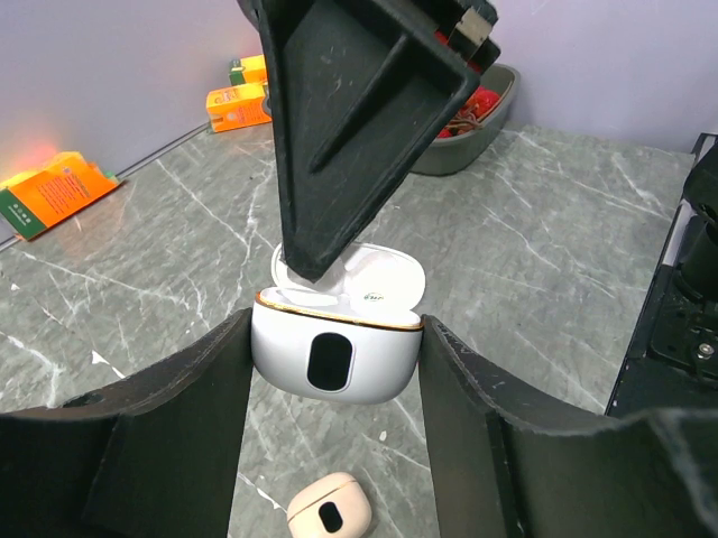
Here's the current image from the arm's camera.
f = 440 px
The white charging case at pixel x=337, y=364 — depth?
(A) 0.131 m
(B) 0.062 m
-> A
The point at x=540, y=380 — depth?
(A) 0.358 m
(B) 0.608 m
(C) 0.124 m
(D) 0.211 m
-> A
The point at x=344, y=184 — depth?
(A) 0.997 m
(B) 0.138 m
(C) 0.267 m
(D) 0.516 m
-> B
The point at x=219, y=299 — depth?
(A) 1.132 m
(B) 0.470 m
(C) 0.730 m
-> B
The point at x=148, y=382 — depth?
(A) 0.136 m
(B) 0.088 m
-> B
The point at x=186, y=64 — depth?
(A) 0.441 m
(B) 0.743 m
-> B
